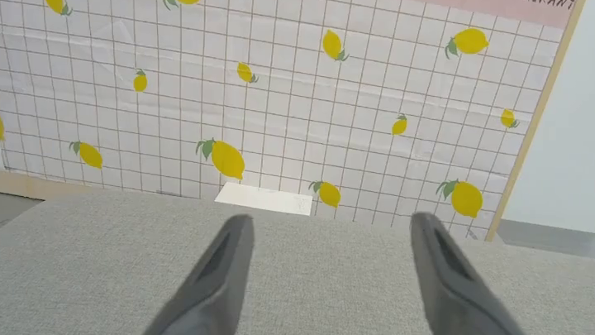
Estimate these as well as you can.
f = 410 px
Q1. What is the distance between the camera and point (593,334)? Use centimetres.
A1. 32.7cm

Q2. How far does point (530,303) lie from the point of view of this shot? Use centimetres.
A2. 35.9cm

Q3. Estimate the camera's range to point (286,148). Use centimetres.
A3. 96.5cm

